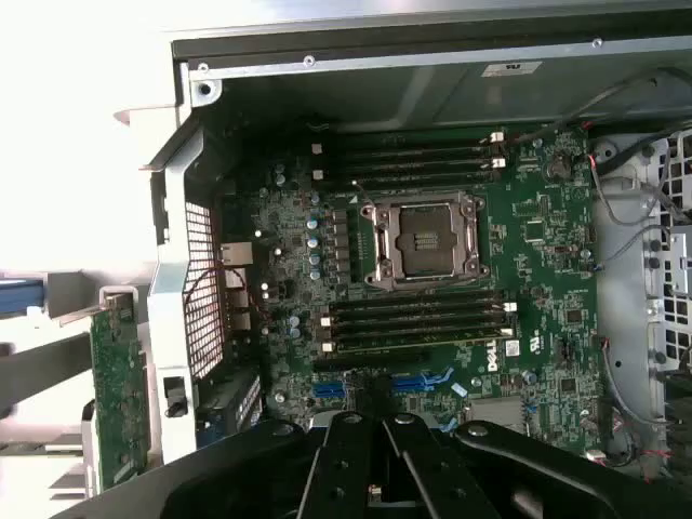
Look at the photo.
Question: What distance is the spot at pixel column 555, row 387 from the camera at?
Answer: Approx. 36cm.

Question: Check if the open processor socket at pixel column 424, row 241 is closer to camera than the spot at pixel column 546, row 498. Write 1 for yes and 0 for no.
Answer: 0

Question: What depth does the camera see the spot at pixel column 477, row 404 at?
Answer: Approx. 35cm.

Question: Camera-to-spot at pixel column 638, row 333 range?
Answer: Approx. 37cm.

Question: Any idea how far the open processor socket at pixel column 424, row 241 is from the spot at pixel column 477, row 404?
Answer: Approx. 14cm.

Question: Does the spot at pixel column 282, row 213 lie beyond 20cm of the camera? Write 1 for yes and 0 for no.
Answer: 1

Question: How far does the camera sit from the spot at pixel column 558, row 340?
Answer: Approx. 36cm.

